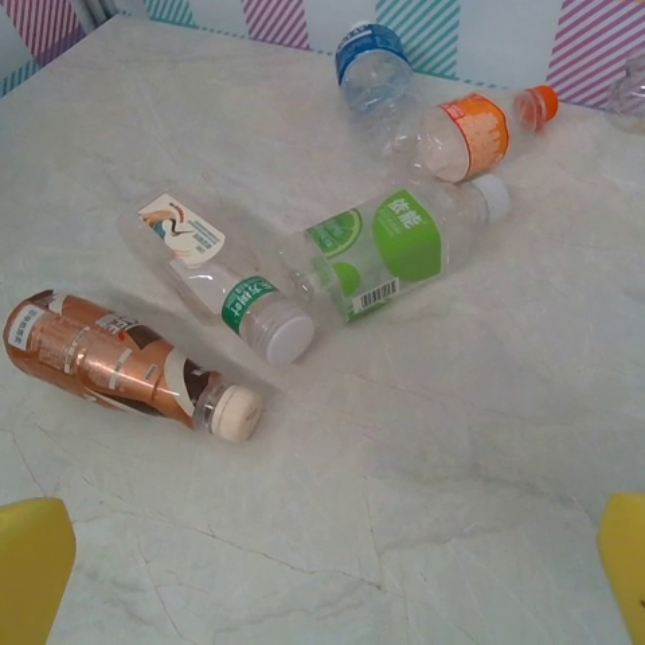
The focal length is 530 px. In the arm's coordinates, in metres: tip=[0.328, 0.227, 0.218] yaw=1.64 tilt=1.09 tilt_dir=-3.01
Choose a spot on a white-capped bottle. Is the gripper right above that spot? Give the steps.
White-capped bottle: pixel (217, 268)
Where the gripper would land: (381, 639)
Offset right in the picture ≈ -0.090 m
Offset up in the picture ≈ 0.203 m
Picture right, in the arm's axes = (cos(yaw), sin(yaw)) = (cos(1.64), sin(1.64)) = (-0.069, 0.998)
Picture up, in the arm's axes = (-sin(yaw), cos(yaw)) = (-0.998, -0.069)
Move = offset right · picture right + offset up · picture up = -0.090 · (-0.069, 0.998) + 0.203 · (-0.998, -0.069) = (-0.196, -0.104) m
Target = tip + move = (0.328, 0.227) + (-0.196, -0.104) = (0.132, 0.123) m
Distance to move = √((-0.196)² + (-0.104)²) = 0.222 m
Lined up (within 0.02 m)? 0.222 ≥ 0.02, so no
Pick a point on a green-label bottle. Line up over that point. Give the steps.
Green-label bottle: pixel (393, 242)
Where the gripper would land: (381, 639)
Offset right in the picture ≈ 0.023 m
Offset up in the picture ≈ 0.209 m
Picture right, in the arm's axes = (cos(yaw), sin(yaw)) = (cos(1.64), sin(1.64)) = (-0.069, 0.998)
Picture up, in the arm's axes = (-sin(yaw), cos(yaw)) = (-0.998, -0.069)
Move = offset right · picture right + offset up · picture up = 0.023 · (-0.069, 0.998) + 0.209 · (-0.998, -0.069) = (-0.210, 0.009) m
Target = tip + move = (0.328, 0.227) + (-0.210, 0.009) = (0.118, 0.236) m
Distance to move = √((-0.210)² + 0.009²) = 0.210 m
Lined up to begin with (within 0.02 m)? 0.210 ≥ 0.02, so no
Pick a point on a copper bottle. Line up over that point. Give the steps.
Copper bottle: pixel (117, 364)
Where the gripper would land: (381, 639)
Offset right in the picture ≈ -0.144 m
Offset up in the picture ≈ 0.137 m
Picture right, in the arm's axes = (cos(yaw), sin(yaw)) = (cos(1.64), sin(1.64)) = (-0.069, 0.998)
Picture up, in the arm's axes = (-sin(yaw), cos(yaw)) = (-0.998, -0.069)
Move = offset right · picture right + offset up · picture up = -0.144 · (-0.069, 0.998) + 0.137 · (-0.998, -0.069) = (-0.127, -0.153) m
Target = tip + move = (0.328, 0.227) + (-0.127, -0.153) = (0.201, 0.074) m
Distance to move = √((-0.127)² + (-0.153)²) = 0.199 m
Lined up to begin with (within 0.02 m)? 0.199 ≥ 0.02, so no
